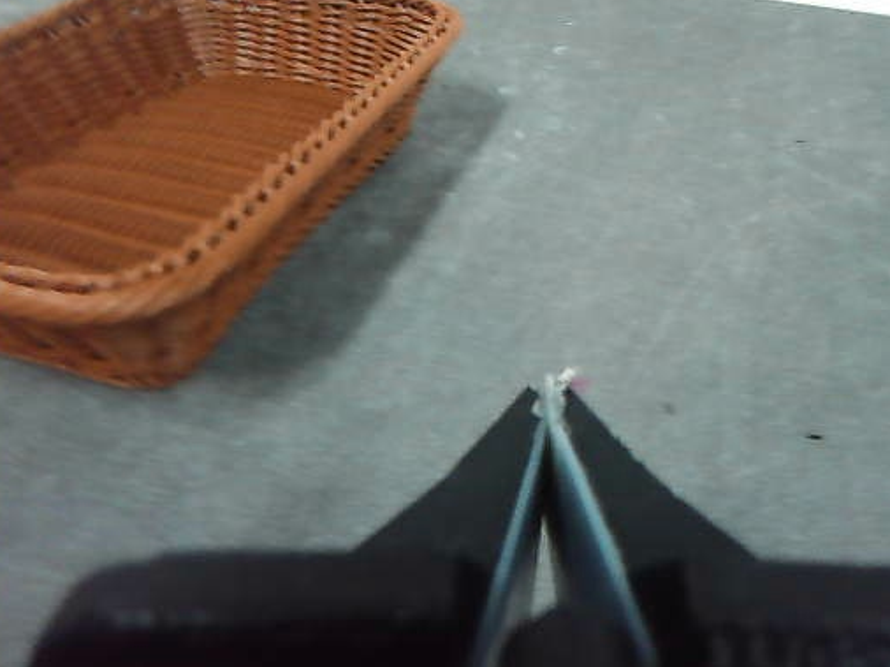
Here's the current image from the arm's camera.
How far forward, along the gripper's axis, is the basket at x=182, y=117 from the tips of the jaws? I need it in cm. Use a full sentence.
The approach depth from the fingertips to the basket at x=182, y=117 is about 30.5 cm.
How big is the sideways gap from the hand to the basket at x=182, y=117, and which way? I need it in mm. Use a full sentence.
The lateral shift required before the jaws line up with the basket at x=182, y=117 is 198 mm left.
